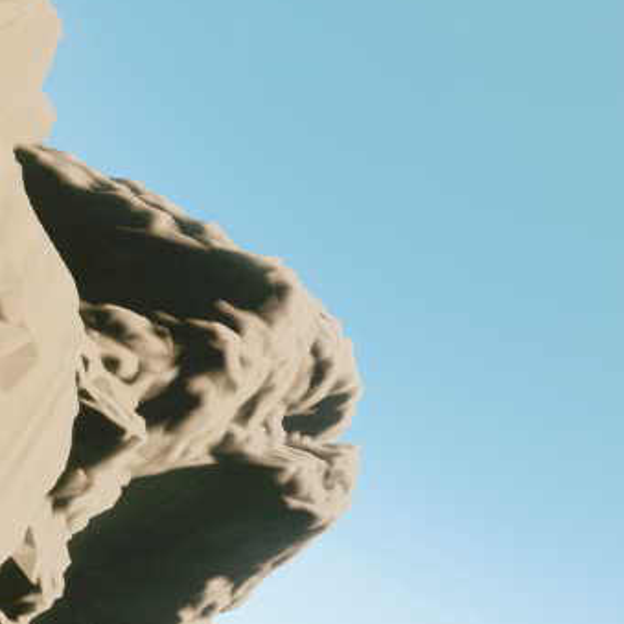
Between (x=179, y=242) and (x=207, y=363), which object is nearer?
(x=207, y=363)

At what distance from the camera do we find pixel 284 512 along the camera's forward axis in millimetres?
35462

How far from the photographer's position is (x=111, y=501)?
24.9 m

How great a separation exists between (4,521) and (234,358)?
17978 mm

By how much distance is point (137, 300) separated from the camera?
91.9 feet

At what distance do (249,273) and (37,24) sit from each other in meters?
14.1

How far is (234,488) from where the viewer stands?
34.3 m

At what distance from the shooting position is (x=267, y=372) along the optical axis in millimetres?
33004

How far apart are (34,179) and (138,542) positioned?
20472 mm

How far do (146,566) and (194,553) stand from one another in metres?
3.04

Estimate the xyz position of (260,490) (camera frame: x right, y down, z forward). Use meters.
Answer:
(-3.22, 11.12, 34.65)

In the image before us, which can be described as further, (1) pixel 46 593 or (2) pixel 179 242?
(2) pixel 179 242

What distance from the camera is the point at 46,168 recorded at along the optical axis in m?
29.8

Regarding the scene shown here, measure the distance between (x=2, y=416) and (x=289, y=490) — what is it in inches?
1030

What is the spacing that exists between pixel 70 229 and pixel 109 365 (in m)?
7.96

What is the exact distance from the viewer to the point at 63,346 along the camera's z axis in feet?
48.3

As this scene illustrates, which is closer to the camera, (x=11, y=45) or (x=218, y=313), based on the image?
(x=11, y=45)

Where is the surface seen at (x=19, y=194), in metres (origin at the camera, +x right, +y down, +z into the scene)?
(-6.66, -2.52, 13.81)

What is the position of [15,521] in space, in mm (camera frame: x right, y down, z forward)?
(-6513, 4628, 12061)

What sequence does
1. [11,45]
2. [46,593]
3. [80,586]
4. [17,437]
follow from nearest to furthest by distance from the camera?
1. [17,437]
2. [46,593]
3. [11,45]
4. [80,586]

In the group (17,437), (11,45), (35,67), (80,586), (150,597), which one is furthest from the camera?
(150,597)

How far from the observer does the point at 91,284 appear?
27249 mm

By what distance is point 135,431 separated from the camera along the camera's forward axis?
19.8 m
